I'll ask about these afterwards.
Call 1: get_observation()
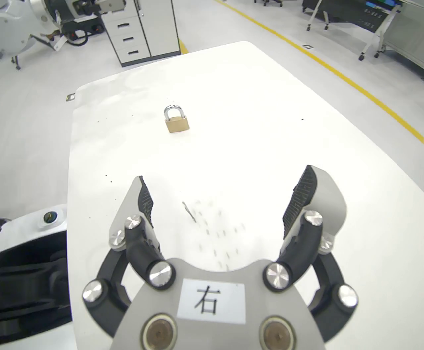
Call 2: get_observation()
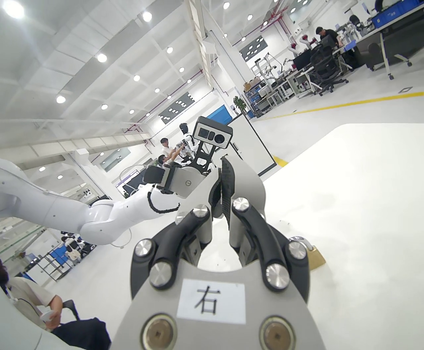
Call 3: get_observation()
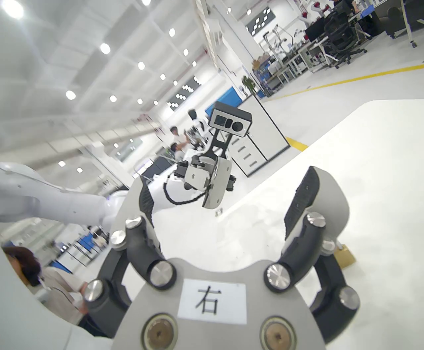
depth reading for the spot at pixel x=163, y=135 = 6225 mm
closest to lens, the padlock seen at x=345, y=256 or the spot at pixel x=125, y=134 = the padlock seen at x=345, y=256
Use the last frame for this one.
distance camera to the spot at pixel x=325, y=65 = 4026 mm
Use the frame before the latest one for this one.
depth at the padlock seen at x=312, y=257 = 215 mm
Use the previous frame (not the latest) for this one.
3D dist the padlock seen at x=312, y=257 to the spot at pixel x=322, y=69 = 4822 mm
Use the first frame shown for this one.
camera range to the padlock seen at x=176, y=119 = 327 mm
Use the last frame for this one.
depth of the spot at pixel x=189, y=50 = 5219 mm
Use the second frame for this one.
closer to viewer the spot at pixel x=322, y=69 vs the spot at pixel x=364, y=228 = the spot at pixel x=364, y=228
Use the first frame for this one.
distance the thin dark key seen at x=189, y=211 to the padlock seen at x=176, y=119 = 189 mm
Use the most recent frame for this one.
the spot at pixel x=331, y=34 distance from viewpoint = 3181 mm
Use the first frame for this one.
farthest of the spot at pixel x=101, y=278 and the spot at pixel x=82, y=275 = the spot at pixel x=82, y=275
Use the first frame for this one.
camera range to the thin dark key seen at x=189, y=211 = 249 mm
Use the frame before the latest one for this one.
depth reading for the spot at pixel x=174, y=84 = 6133 mm
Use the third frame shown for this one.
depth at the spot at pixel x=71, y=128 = 4003 mm
